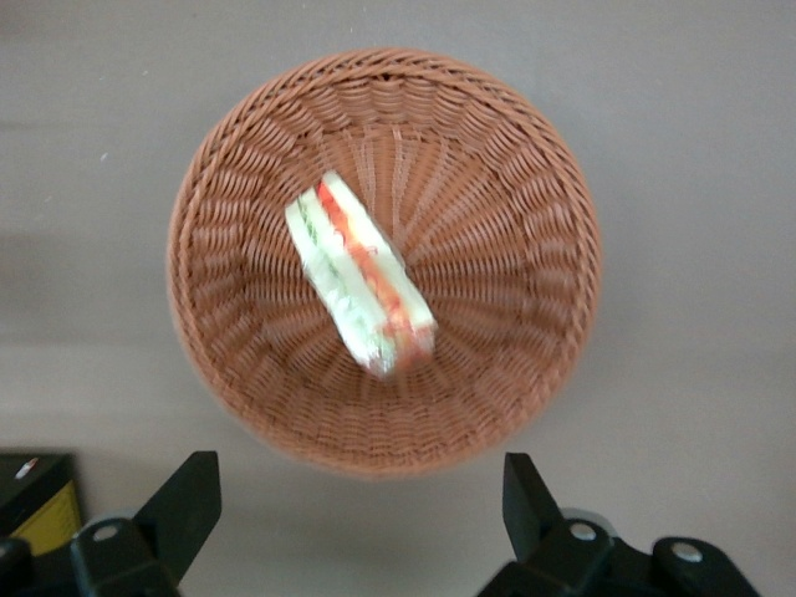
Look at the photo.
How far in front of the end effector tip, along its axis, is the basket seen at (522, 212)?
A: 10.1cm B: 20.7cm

B

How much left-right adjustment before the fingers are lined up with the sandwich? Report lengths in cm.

left by 1.0cm

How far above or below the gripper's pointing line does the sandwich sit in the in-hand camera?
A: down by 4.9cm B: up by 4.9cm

B

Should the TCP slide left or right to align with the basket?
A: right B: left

A

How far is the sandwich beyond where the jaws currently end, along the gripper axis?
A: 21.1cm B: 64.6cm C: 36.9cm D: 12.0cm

D

